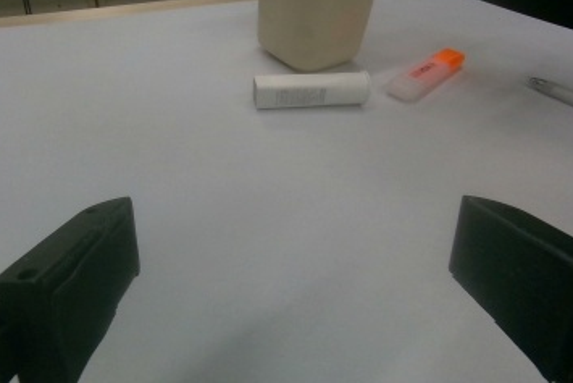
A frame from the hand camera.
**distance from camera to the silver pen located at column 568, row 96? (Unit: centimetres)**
About 31.7 cm from the camera.

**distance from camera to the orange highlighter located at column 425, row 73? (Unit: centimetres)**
About 30.3 cm from the camera.

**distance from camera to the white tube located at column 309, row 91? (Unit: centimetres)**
About 26.0 cm from the camera.

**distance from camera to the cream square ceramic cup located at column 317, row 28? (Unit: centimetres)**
About 28.1 cm from the camera.

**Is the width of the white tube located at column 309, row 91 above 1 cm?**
yes

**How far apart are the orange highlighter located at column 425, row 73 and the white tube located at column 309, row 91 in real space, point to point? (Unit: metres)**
The distance is about 0.119 m.

